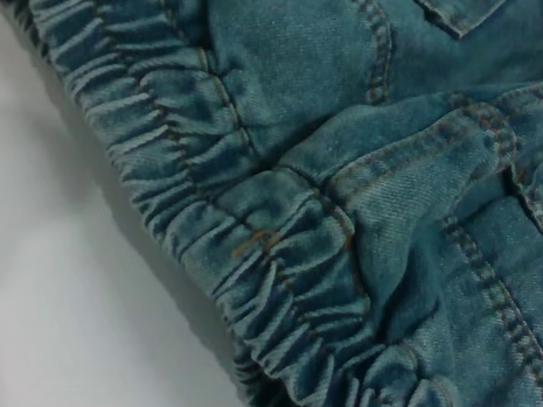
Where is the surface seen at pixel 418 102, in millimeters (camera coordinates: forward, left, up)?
(258, -53, 37)

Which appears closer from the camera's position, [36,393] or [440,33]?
[36,393]

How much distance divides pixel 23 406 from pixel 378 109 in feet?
0.492

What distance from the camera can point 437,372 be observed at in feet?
0.747

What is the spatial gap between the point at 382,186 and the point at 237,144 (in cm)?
4.8

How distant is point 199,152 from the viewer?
22.1 centimetres

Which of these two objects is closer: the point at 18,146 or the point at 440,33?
the point at 18,146

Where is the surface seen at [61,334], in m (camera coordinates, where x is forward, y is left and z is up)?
(0.204, 0.060, -0.038)

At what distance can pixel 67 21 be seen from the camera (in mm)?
214

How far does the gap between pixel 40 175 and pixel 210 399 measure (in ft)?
0.281

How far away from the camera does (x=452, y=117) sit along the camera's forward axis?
250 mm

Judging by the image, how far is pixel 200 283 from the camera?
0.676 feet

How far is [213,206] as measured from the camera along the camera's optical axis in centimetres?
21.6

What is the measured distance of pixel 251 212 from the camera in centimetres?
21.5

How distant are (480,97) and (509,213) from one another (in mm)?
47

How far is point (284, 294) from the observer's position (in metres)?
0.209

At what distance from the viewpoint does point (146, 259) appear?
0.726ft

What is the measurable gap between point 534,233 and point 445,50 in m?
0.080

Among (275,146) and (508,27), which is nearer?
(275,146)

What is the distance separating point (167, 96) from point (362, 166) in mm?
65

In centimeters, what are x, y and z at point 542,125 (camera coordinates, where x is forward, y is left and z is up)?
(26.4, -9.9, 2.9)
